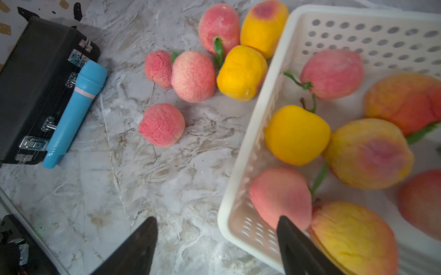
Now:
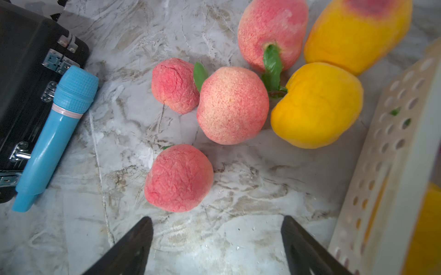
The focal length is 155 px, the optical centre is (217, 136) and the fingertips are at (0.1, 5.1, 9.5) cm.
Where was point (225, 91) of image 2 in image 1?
[185, 63]
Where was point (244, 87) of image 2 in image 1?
[195, 60]
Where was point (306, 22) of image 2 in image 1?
[235, 23]
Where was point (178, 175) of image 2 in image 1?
[158, 115]
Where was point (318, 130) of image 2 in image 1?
[236, 83]
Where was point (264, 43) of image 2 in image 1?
[212, 37]
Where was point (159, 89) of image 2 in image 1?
[149, 68]
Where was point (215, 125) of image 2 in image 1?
[180, 84]
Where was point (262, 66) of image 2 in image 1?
[214, 52]
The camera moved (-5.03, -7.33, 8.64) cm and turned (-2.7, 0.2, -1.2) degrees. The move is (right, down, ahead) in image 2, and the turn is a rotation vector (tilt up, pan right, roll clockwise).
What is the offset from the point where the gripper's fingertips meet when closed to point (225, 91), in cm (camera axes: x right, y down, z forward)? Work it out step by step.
In image 1: (185, 63)
Lens distortion: small
With the camera's turn undone = (185, 63) rotated by (2.7, -0.2, 1.2) degrees = (185, 53)
Shift in x = 185 − 225 = -40 px
Pixels from centre = 185 − 217 = -32 px
Depth = (focal length × move right − pixels from centre × move ahead) ÷ shift = (155 × (-5.03) − (-32) × 8.64) ÷ (-40) = (-779.65 − (-276.48)) ÷ (-40) = -503.17 ÷ (-40) = 12.6 cm
Right of the camera ≈ 0.7 cm
Down from the camera ≈ -3.4 cm
From the fingertips = (right, down, depth) − fingertips = (0.7, -3.4, 12.6) − (0.1, 5.1, 9.5) = (0.6, -8.5, 3.1) cm
Would closing now pinch that exact spot? no
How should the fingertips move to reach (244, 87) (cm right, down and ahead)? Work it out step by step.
In image 1: (195, 60)
Lens distortion: small
With the camera's turn undone = (195, 60) rotated by (2.7, -0.2, 1.2) degrees = (196, 50)
Shift in x = 196 − 244 = -48 px
Pixels from centre = 196 − 217 = -21 px
Depth = (focal length × move right − pixels from centre × move ahead) ÷ shift = (155 × (-5.03) − (-21) × 8.64) ÷ (-48) = (-779.65 − (-181.44)) ÷ (-48) = -598.21 ÷ (-48) = 12.5 cm
Right of the camera ≈ 2.2 cm
Down from the camera ≈ -3.7 cm
From the fingertips = (right, down, depth) − fingertips = (2.2, -3.7, 12.5) − (0.1, 5.1, 9.5) = (2.1, -8.8, 3.0) cm
Would closing now pinch that exact spot? no
